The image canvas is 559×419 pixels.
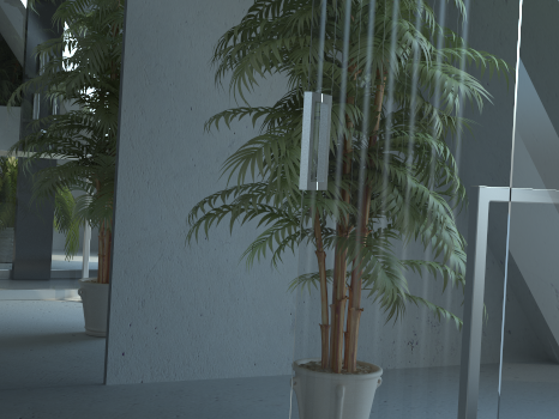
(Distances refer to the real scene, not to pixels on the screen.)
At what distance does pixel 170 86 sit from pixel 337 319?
2623mm

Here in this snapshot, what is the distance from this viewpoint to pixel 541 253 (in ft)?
4.93

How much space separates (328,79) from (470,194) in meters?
0.29

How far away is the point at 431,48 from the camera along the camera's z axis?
1.57 m

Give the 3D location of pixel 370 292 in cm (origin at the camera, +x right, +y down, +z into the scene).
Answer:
(14, 13, 162)

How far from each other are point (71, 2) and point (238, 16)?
69cm

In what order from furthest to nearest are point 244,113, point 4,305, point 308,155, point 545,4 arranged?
point 4,305 → point 244,113 → point 308,155 → point 545,4

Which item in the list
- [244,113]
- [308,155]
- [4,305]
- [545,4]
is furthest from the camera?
[4,305]

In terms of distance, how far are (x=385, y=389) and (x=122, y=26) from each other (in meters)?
2.72

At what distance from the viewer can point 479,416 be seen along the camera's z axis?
5.07ft

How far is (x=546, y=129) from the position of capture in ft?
4.91

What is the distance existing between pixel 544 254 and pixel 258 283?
292 centimetres

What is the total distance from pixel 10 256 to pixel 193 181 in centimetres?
77

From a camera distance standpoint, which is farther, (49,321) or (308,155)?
(49,321)

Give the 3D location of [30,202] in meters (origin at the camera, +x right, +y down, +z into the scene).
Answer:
(-0.91, -0.03, 3.91)

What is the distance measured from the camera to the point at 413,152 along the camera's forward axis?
62.3 inches

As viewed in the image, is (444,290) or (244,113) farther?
(244,113)

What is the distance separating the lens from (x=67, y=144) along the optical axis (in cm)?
397

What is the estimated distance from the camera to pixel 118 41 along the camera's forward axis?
4032 mm

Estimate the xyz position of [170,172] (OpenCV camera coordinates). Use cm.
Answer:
(-42, -14, 416)

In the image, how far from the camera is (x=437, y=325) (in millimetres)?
1572

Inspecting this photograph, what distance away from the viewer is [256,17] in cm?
342

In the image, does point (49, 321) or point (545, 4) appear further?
point (49, 321)
